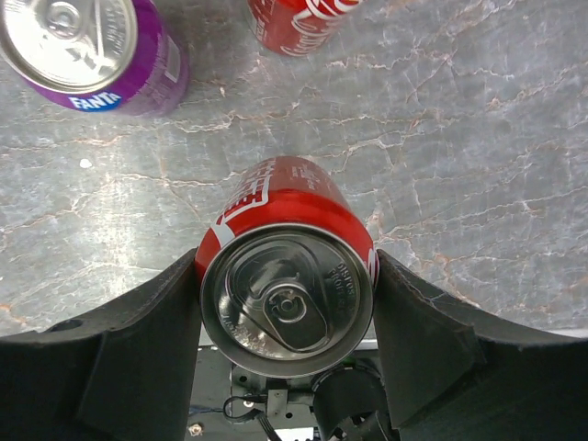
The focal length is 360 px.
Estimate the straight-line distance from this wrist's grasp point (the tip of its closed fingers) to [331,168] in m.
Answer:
0.146

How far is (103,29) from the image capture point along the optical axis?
0.456 ft

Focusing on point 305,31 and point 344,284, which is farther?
point 305,31

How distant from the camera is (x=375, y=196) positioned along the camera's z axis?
0.289m

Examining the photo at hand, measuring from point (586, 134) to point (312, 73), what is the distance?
0.240 m

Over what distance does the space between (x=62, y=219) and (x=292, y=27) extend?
21.2 centimetres

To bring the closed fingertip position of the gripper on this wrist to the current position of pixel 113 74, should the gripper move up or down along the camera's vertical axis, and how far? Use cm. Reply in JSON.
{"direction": "up", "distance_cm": 7.7}

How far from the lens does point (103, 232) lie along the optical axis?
0.879ft

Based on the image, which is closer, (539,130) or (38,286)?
(38,286)

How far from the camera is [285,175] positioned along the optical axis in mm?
137

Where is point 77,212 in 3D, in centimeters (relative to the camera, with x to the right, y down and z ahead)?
(-15.9, -0.7, 26.2)

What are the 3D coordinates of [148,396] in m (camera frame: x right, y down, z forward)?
(-0.034, 0.041, 0.083)

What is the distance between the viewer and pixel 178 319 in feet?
0.340

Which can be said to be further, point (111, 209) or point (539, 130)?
point (539, 130)

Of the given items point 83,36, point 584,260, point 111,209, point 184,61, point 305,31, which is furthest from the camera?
point 584,260

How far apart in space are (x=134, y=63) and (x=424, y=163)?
0.223 m

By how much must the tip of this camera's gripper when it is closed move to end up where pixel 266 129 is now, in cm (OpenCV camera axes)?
(-1.8, -8.6, 11.7)

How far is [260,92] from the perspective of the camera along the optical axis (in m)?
0.260

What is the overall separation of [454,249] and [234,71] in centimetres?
23.1

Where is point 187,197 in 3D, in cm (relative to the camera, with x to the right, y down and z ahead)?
(-8.0, -1.9, 27.0)

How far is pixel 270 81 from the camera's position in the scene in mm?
259

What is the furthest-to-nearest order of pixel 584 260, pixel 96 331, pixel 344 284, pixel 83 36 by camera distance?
pixel 584 260 → pixel 83 36 → pixel 344 284 → pixel 96 331

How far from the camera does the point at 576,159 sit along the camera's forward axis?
1.002 ft

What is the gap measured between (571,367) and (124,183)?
0.896 feet

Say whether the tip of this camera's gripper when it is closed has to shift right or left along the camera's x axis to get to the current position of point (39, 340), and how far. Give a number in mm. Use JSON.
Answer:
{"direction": "left", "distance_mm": 41}

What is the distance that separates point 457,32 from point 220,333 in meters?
0.278

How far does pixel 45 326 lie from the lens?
0.279 m
